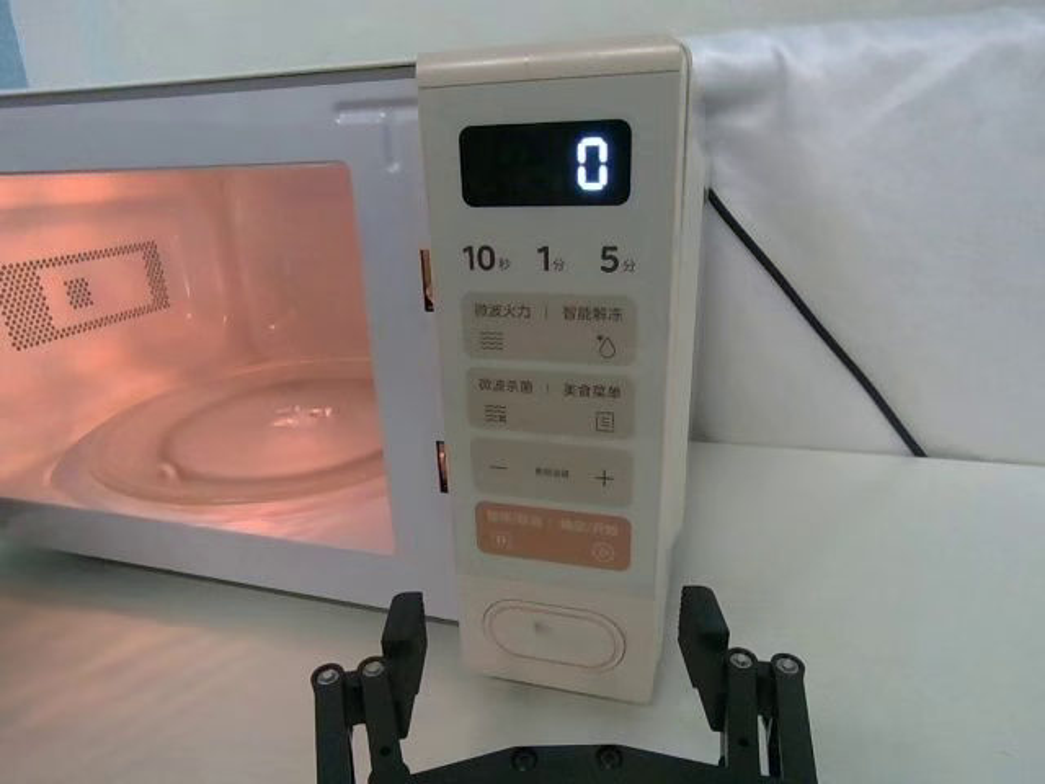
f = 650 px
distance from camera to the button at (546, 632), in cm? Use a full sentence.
Measured from the camera, the button at (546, 632) is 25.5 cm away.

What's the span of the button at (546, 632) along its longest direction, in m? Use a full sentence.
A ruler laid along the button at (546, 632) would read about 0.057 m.

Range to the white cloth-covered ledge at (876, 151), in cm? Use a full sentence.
Along the camera's viewing axis, the white cloth-covered ledge at (876, 151) is 41.4 cm out.

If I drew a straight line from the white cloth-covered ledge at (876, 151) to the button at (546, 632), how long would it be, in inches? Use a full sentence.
The vector from the white cloth-covered ledge at (876, 151) to the button at (546, 632) has a length of 14.6 in.

